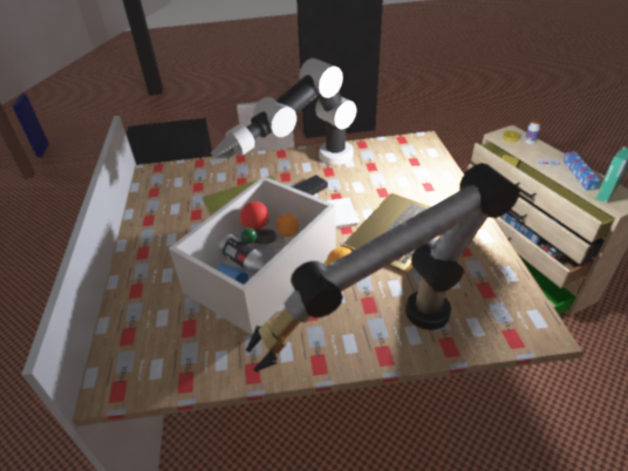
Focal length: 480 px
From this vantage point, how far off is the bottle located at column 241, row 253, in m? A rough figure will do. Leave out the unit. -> 1.3
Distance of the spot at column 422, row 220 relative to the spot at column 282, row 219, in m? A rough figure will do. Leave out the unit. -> 0.4
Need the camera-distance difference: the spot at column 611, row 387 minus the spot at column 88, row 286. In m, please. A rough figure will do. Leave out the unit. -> 0.6
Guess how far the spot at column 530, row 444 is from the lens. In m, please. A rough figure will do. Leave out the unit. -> 1.7
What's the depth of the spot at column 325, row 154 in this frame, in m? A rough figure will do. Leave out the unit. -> 1.8
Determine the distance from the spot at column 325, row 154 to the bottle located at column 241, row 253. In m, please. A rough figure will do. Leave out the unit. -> 0.7
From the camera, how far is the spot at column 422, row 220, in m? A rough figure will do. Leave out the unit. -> 1.0
